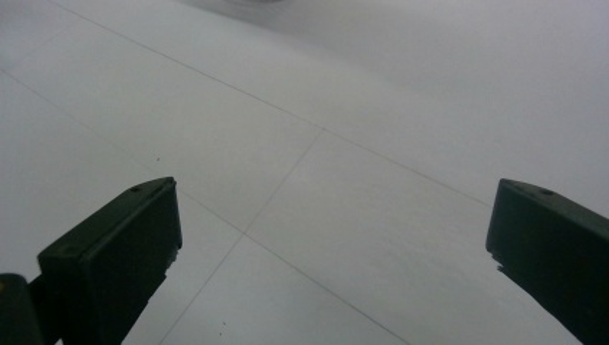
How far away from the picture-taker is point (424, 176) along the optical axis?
0.664 feet

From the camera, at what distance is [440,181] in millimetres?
199

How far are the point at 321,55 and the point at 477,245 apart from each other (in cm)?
18.7

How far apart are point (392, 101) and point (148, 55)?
22.5cm

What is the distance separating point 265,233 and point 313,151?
0.07 meters

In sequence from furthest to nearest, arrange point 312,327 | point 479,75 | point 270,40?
point 270,40 → point 479,75 → point 312,327

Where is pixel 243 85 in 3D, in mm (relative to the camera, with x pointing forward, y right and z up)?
(257, -50, 71)

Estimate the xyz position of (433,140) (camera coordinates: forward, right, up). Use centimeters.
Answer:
(21.5, 8.9, 2.2)

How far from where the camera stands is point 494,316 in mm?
159

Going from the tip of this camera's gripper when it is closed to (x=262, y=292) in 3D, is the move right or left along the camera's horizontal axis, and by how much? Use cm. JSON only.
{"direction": "left", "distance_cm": 3.2}

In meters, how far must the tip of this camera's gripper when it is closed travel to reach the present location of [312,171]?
0.10

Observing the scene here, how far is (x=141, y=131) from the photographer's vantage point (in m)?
0.24

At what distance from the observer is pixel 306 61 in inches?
10.40

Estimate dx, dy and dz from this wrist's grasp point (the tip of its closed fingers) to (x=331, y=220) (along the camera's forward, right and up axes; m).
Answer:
(0.081, 0.008, -0.023)

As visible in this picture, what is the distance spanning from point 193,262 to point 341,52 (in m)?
0.20

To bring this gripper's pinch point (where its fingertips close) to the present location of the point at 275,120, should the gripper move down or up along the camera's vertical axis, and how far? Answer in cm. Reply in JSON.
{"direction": "up", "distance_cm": 4.6}

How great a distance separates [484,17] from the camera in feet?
0.89

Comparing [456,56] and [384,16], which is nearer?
[456,56]

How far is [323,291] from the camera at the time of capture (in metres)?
0.17

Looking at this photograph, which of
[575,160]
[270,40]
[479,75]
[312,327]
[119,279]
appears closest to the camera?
[119,279]

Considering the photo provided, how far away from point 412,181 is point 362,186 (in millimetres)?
32

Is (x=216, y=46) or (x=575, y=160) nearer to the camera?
(x=575, y=160)

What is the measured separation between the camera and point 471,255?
175 mm

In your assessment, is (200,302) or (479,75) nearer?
(200,302)

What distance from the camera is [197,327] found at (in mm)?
169

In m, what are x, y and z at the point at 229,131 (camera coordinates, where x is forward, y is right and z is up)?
(0.235, -0.056, 0.030)

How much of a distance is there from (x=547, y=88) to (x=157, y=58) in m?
0.32
